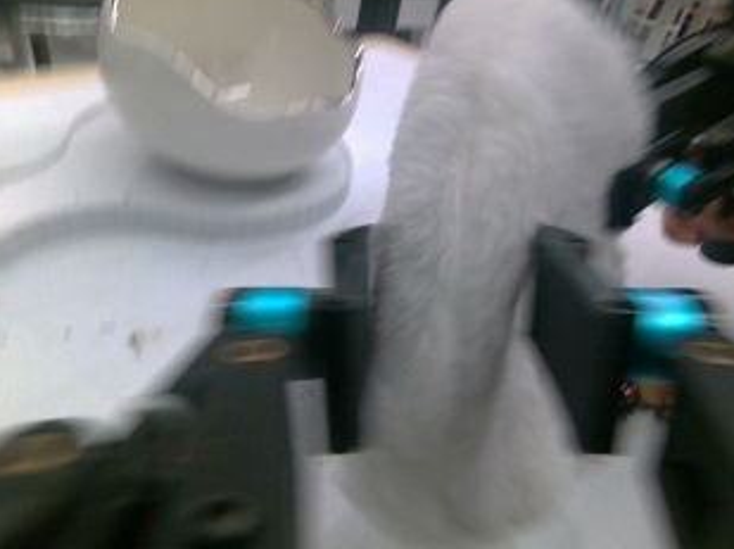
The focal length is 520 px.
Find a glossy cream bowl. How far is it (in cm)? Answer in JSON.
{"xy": [231, 70], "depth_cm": 31.1}
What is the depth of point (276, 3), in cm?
30.1
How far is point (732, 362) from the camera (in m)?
0.069
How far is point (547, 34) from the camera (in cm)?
11.6
